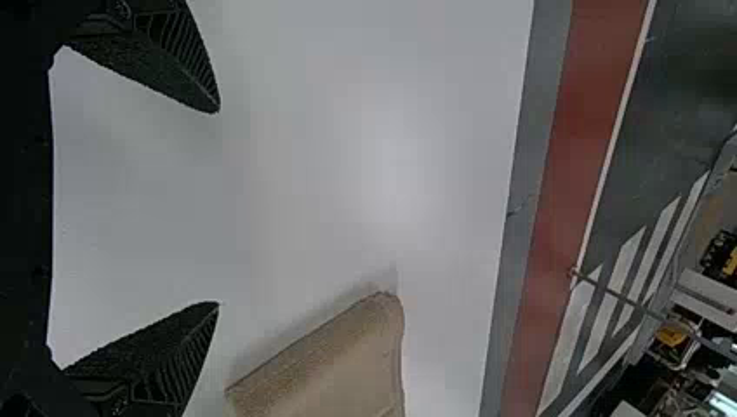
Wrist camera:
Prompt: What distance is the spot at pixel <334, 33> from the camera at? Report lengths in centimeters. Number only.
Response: 24.9

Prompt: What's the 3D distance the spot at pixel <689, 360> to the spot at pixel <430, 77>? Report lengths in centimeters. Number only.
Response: 893.2

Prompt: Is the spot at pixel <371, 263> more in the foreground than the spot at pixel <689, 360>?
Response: yes

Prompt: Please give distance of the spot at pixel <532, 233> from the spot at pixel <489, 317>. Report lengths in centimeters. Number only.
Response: 209.0

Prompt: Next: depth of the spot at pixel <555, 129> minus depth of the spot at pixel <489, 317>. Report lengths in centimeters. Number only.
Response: 152.8

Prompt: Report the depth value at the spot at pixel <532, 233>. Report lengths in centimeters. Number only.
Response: 246.9

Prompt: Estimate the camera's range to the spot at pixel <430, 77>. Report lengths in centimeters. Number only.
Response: 31.4

